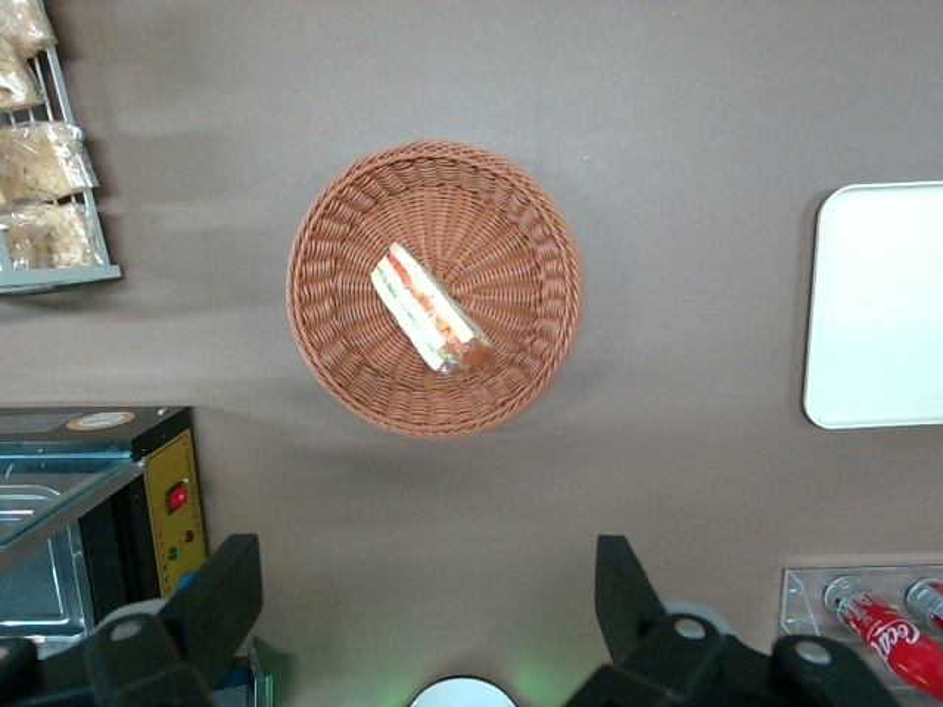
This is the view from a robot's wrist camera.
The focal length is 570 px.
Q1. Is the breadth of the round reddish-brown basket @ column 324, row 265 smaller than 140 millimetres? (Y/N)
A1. N

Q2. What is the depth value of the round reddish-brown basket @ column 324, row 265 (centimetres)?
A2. 59.1 centimetres

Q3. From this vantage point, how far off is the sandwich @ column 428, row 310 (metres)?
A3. 0.527 metres

